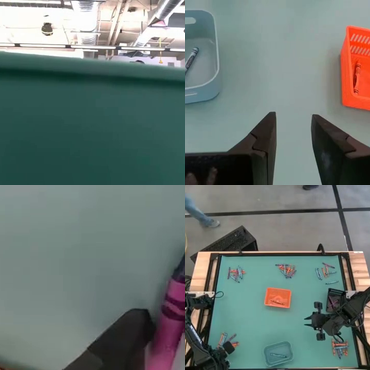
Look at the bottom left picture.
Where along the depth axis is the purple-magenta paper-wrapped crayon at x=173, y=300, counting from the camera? 8.9 cm
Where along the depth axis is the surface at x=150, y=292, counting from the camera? 9.2 cm
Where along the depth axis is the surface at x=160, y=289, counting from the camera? 9.2 cm
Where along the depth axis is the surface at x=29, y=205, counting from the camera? 8.3 cm
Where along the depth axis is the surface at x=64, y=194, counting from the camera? 8.1 cm
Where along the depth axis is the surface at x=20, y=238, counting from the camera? 8.6 cm
